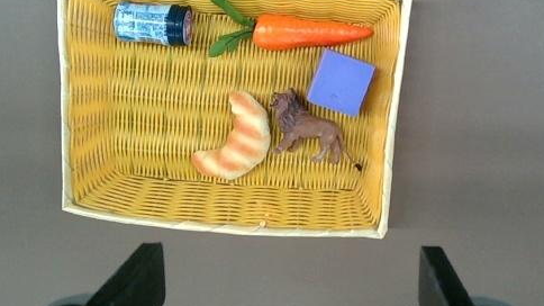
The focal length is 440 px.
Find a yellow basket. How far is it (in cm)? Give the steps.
Position in the image: (144, 104)
Edge pixels: (62, 97), (395, 114)
Size in the image = √((395 - 62)² + (114 - 97)²) = 333 px
Physical size ≈ 38.3 cm
Distance = focal length · physical size / size in the image = 440 · 38.3 / 333 = 50.6 cm
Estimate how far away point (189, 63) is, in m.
0.548
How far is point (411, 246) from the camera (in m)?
0.588
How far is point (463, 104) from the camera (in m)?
0.561
